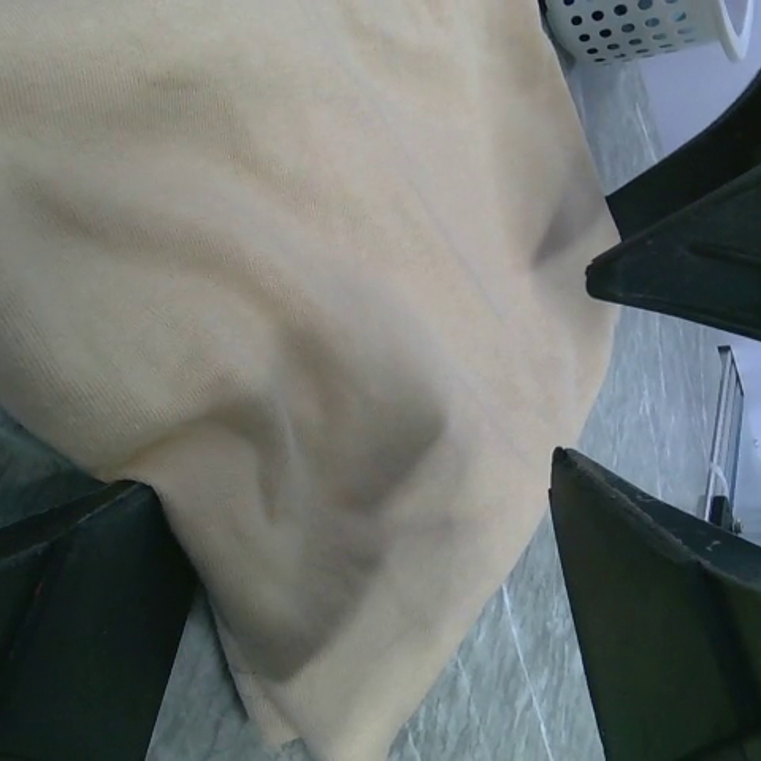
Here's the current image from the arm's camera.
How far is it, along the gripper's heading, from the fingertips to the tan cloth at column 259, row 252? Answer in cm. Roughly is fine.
Approximately 3cm.
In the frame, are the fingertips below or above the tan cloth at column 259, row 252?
The fingertips appear below the tan cloth at column 259, row 252 in the frame.
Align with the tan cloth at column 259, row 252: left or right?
Left, that's it.
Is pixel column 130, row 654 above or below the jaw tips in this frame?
Pixel column 130, row 654 appears below the jaw tips in the frame.
